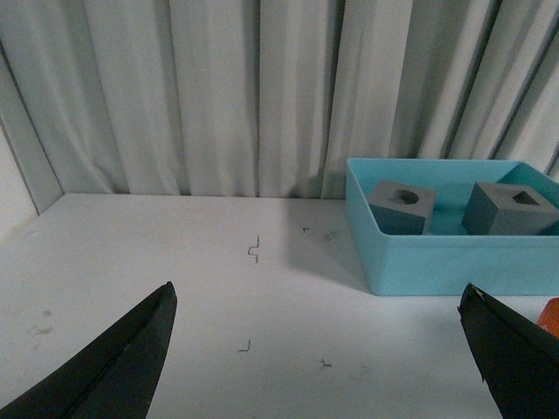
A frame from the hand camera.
What's the depth to the orange cylinder seen at (552,315)? Roughly is fine.
The orange cylinder seen at (552,315) sits about 0.33 m away.
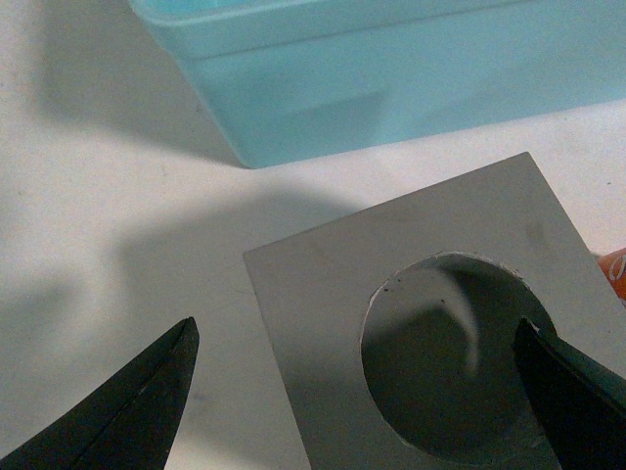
What's the depth to the cube seen at (313,295)? Roughly is fine.
The cube seen at (313,295) sits about 0.10 m away.
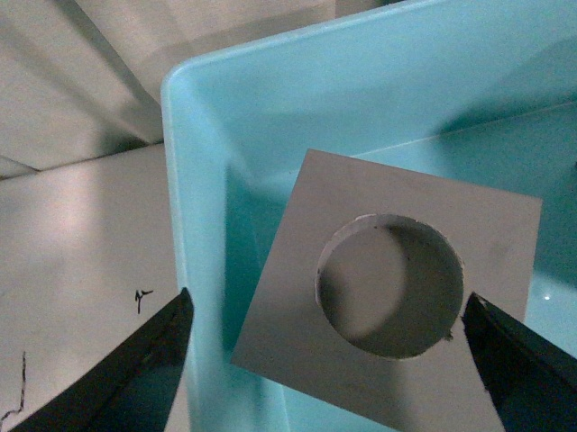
What's the depth to the surface at (169,337)? Roughly is fine.
The surface at (169,337) sits about 0.08 m away.
